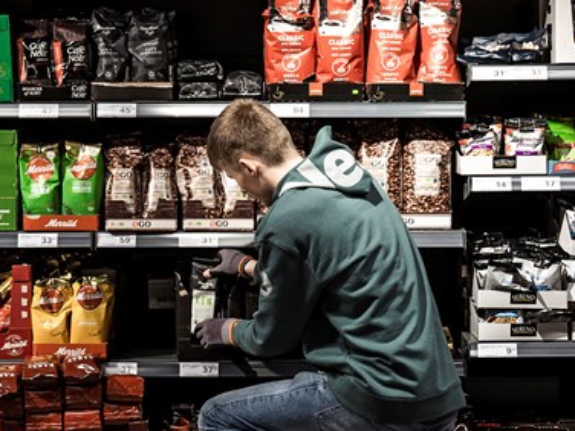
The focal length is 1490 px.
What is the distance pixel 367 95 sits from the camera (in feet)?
16.7

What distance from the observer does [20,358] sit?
204 inches

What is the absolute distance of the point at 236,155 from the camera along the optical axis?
14.8 feet

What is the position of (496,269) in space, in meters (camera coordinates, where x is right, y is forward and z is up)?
(0.71, 5.08, -0.19)

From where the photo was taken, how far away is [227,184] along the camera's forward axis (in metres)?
5.12

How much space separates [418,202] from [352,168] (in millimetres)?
681

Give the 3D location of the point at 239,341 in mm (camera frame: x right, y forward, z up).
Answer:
(-153, 4727, -402)

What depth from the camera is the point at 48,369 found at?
196 inches

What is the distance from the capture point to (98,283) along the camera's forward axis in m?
5.17

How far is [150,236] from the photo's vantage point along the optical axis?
201 inches

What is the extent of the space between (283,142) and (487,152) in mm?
869

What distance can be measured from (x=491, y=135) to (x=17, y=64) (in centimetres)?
165

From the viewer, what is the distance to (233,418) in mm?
4711

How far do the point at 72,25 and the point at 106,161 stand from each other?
0.48 m

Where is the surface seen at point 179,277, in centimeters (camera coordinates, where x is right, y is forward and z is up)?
(-37, 517, -22)

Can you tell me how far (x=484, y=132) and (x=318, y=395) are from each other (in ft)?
3.75

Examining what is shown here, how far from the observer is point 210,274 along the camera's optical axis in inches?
200

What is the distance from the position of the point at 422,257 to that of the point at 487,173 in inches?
30.3
